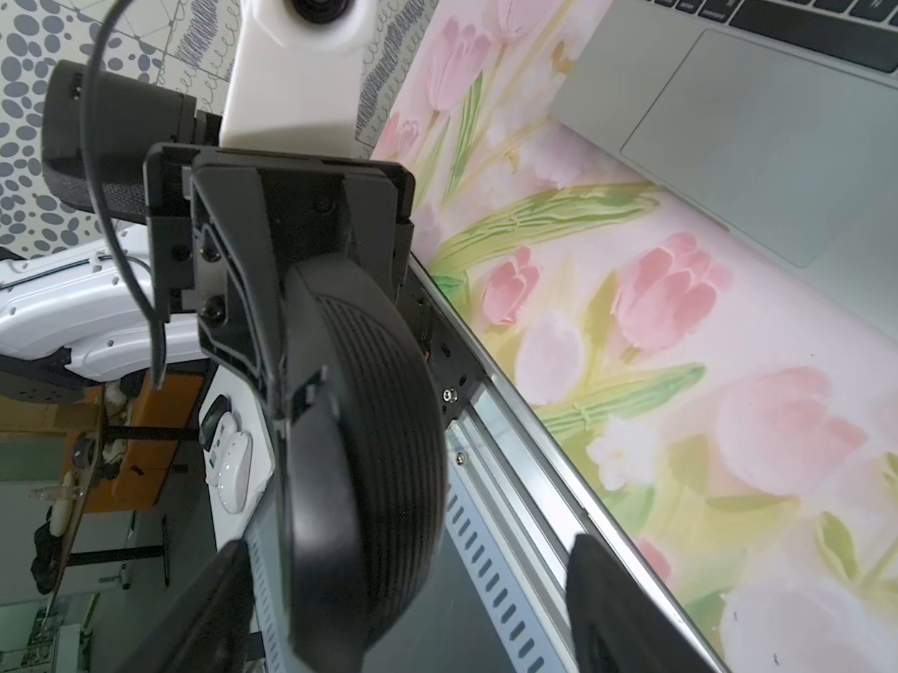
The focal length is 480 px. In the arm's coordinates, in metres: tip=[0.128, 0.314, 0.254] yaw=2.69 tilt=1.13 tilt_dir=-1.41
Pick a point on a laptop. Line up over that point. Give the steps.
Laptop: at (826, 182)
Spot straight below the gripper: (415, 563)
Error right in the picture ≈ 0.053 m
Error up in the picture ≈ 0.151 m
Picture right, in the arm's axes = (cos(yaw), sin(yaw)) = (cos(2.69), sin(2.69)) = (-0.900, 0.436)
Picture up, in the arm's axes = (-sin(yaw), cos(yaw)) = (-0.436, -0.900)
Move = error right * picture right + error up * picture up = 0.053 * (-0.900, 0.436) + 0.151 * (-0.436, -0.900) = (-0.114, -0.113) m
Goal = tip + move = (0.128, 0.314) + (-0.114, -0.113) = (0.014, 0.201) m
Distance to move = sqrt((-0.114)^2 + (-0.113)^2) = 0.161 m
Lined up before the move (within 0.02 m)? 0.161 >= 0.02, so no
